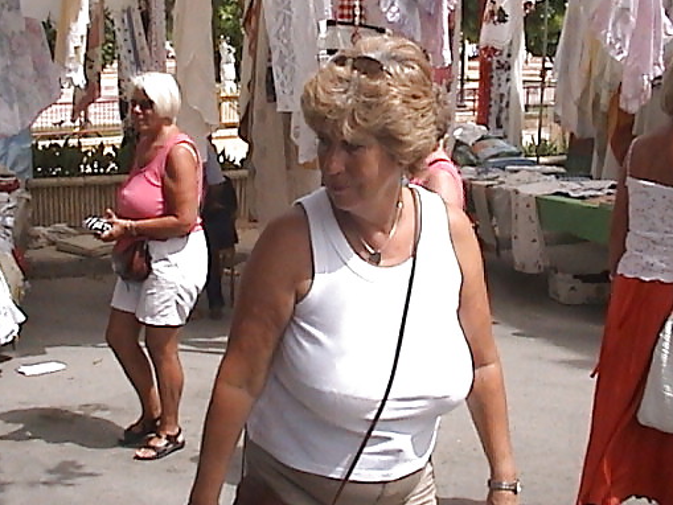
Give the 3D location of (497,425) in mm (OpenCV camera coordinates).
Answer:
(356, 381, 2604)

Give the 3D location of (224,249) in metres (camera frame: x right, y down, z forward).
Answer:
(-0.77, -0.02, 8.12)

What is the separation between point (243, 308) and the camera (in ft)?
7.66

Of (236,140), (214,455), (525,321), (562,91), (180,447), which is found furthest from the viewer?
(236,140)

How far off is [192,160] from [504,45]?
4.89m

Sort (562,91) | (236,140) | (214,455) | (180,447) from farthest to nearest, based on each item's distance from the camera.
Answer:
(236,140) > (562,91) > (180,447) > (214,455)

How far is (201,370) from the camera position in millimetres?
6680

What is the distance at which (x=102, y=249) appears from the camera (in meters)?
9.70

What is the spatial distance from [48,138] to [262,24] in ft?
30.0

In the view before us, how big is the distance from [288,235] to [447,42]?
3.77m

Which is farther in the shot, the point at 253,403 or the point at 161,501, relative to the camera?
the point at 161,501

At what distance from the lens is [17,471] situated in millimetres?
5125

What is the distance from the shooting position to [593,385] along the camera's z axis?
640cm

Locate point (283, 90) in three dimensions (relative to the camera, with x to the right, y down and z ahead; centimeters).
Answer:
(-24, -75, 549)

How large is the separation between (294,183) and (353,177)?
16.4ft

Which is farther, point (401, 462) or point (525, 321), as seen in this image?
point (525, 321)

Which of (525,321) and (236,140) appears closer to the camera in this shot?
(525,321)

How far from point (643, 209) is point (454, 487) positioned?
154 cm

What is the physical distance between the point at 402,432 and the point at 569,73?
8.11 metres

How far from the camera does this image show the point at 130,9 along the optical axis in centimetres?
732

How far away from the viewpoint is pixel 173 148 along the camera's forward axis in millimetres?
4916

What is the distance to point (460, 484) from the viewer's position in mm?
4929

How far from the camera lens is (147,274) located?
4994 millimetres
